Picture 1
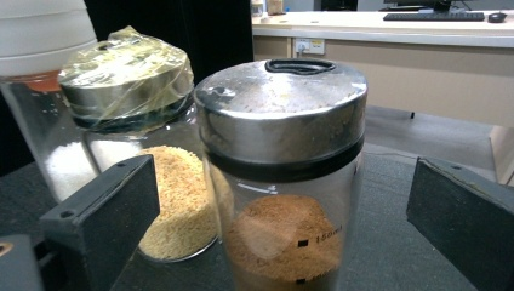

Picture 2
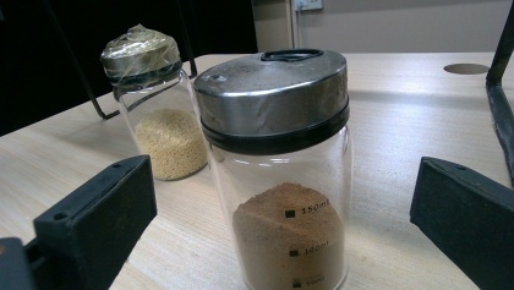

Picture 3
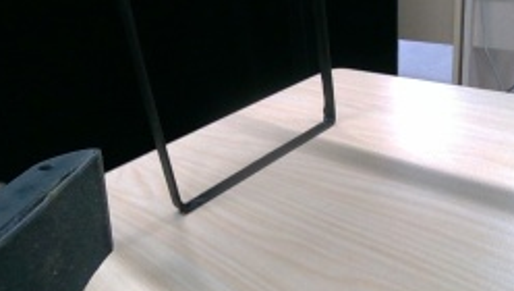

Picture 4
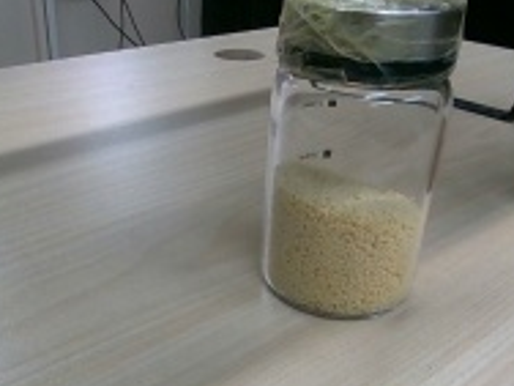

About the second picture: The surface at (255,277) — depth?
127 millimetres
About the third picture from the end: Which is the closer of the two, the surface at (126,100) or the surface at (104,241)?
the surface at (104,241)
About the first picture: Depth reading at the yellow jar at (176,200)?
133 millimetres
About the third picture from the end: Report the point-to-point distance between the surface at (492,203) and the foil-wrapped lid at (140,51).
196 millimetres
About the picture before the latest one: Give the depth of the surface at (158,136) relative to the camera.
340 millimetres
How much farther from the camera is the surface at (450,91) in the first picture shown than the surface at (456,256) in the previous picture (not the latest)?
960 millimetres
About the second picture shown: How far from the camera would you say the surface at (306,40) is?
1707 millimetres
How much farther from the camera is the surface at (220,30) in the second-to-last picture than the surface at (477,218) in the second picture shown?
1082 millimetres
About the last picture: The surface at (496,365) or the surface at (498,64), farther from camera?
the surface at (498,64)
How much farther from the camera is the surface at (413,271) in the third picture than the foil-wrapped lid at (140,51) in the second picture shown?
94 millimetres
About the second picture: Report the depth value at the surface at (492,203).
64 millimetres
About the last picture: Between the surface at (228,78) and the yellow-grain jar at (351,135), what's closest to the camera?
the yellow-grain jar at (351,135)
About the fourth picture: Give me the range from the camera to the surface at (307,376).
188 millimetres
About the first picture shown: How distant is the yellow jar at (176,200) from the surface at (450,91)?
1490 millimetres
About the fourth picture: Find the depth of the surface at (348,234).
200 millimetres
